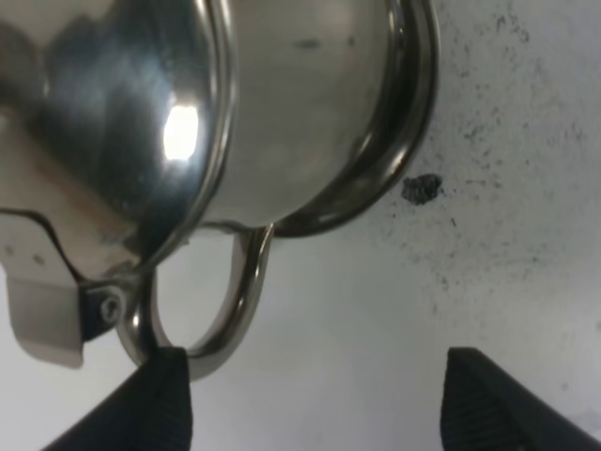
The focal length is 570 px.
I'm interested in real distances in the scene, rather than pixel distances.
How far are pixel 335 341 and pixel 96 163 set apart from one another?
0.378 ft

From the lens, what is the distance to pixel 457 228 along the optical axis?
0.16 m

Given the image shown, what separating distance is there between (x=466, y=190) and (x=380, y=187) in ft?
0.07

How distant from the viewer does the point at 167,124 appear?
8.4 cm

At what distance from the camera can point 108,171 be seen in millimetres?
88

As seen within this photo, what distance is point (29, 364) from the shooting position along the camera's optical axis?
26.2cm

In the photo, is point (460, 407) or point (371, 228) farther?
point (371, 228)

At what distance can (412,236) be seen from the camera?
162mm

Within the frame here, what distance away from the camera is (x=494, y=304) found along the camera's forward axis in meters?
0.16

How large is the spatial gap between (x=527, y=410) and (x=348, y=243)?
88 millimetres

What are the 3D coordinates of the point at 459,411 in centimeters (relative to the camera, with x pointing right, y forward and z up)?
(3.1, 11.0, -3.6)

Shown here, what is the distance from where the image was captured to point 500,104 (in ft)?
0.47

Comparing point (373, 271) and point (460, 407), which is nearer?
point (460, 407)

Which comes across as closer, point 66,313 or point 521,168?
point 66,313

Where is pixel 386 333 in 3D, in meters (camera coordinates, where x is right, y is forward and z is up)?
(0.027, 0.175, -0.034)

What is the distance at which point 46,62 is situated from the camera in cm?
8.4

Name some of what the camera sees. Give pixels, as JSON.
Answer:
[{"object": "stainless steel teapot", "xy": [282, 104]}]

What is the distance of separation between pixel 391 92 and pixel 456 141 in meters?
0.02
